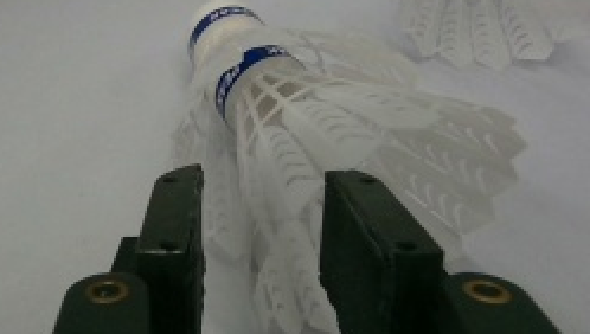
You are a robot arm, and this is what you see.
Q1. Depth of the white plastic-skirted shuttlecock @ (x=311, y=119) from the viewer?
A) 95 mm
B) 56 mm
A1. A

Q2. How much distance separates the camera from the surface at (x=385, y=43)?
A) 599 mm
B) 185 mm
C) 103 mm
D) 333 mm
A2. B

Q3. Tell me which of the surface at (x=39, y=58) and the surface at (x=425, y=328) sits nearer to the lens.
A) the surface at (x=39, y=58)
B) the surface at (x=425, y=328)
A3. B

Q4. Next: the surface at (x=233, y=69) or the surface at (x=148, y=266), which is closer to the camera?
A) the surface at (x=148, y=266)
B) the surface at (x=233, y=69)
A4. A

